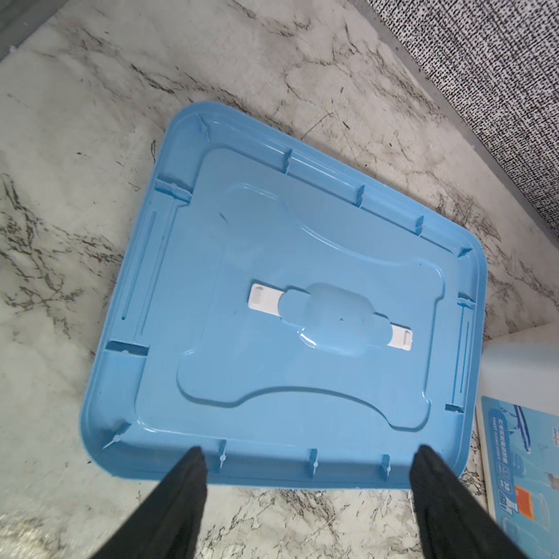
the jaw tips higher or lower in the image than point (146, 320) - Lower
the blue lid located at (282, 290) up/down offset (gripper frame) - Down: 29 millimetres
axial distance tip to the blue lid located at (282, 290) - 165 millimetres
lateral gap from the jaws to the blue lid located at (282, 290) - Left: 17 millimetres
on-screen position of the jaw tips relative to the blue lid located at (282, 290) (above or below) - Below
